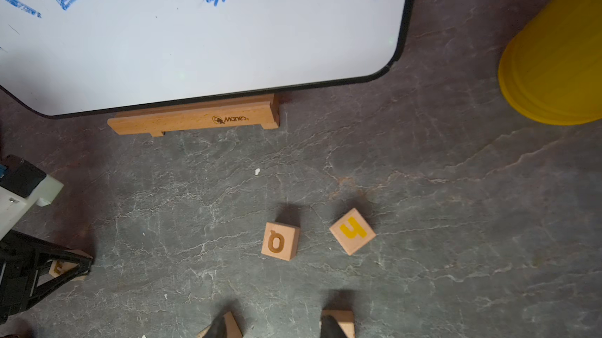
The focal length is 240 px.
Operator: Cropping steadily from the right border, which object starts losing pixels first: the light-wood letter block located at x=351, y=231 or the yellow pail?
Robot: the yellow pail
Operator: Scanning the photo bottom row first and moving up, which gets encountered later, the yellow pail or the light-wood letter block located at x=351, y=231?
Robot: the yellow pail
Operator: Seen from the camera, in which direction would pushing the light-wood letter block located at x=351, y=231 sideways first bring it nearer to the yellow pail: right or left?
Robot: right
